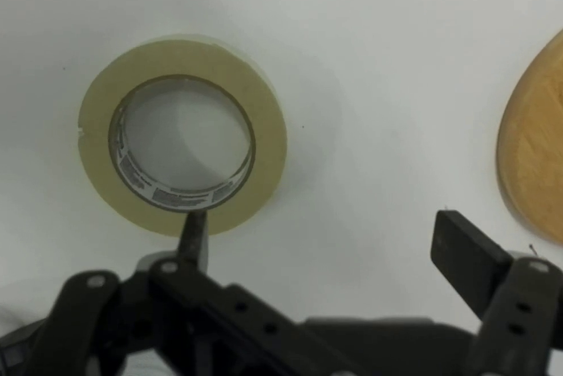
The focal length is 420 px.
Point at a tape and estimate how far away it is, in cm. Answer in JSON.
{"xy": [153, 203], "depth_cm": 25.2}
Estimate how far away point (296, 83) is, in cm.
23.8
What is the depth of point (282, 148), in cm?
23.0
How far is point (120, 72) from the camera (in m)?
0.211
